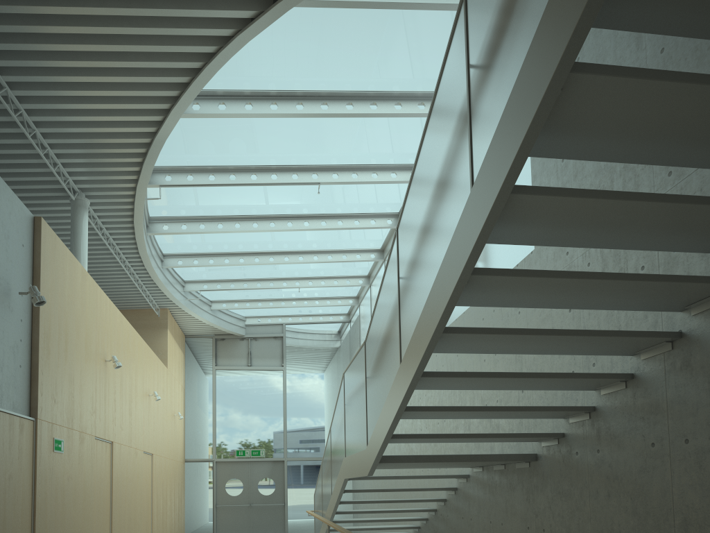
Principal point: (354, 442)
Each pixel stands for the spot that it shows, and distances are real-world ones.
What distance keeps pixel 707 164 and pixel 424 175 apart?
4.82ft

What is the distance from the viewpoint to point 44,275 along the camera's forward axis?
606 centimetres

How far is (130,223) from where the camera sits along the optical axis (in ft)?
29.4

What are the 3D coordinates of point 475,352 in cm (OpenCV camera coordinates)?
(77, -58, 378)

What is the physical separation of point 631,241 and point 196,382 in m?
15.0

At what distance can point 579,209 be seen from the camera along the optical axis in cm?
251

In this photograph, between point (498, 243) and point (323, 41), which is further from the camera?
point (323, 41)

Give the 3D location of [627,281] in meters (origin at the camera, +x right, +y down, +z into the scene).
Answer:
(1.37, -0.81, 2.96)

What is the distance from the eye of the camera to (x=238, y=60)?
6.29 metres

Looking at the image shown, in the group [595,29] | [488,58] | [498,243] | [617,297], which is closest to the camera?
[488,58]

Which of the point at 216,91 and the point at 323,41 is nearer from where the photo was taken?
the point at 323,41

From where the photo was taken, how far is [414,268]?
3635mm

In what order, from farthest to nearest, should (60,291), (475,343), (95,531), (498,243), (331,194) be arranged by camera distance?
(331,194) → (95,531) → (60,291) → (475,343) → (498,243)

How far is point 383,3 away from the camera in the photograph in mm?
5403

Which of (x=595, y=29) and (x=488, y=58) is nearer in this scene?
(x=488, y=58)

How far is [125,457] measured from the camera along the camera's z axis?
372 inches

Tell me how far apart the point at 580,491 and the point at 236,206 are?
7651 millimetres

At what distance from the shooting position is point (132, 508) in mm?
9892

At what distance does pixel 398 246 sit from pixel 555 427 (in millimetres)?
2120

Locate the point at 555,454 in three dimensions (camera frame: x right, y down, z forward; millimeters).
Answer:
(1726, 97, 5065)

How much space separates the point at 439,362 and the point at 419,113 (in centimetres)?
315

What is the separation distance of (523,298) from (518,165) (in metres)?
1.10

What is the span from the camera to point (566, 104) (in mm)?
2059
